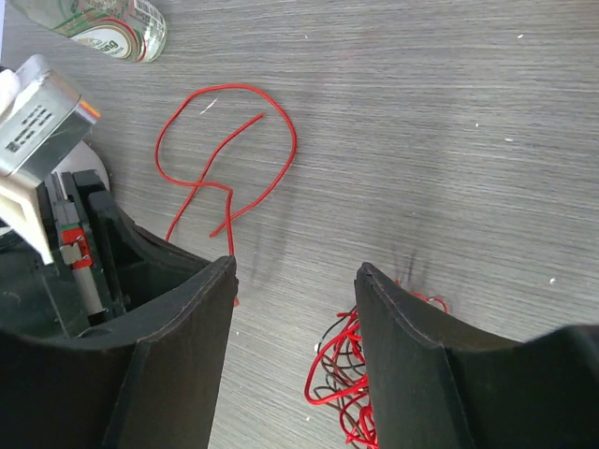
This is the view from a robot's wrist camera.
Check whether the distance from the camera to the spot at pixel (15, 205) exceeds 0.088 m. yes
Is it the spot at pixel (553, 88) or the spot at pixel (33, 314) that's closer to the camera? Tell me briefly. It looks like the spot at pixel (33, 314) is nearer.
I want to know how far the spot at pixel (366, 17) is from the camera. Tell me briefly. I'd say 0.273 m.
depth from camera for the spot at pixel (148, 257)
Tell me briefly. That's 0.190 m.
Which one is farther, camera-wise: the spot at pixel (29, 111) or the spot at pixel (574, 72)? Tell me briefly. That's the spot at pixel (574, 72).
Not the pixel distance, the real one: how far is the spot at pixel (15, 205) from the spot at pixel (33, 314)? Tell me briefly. 0.053 m
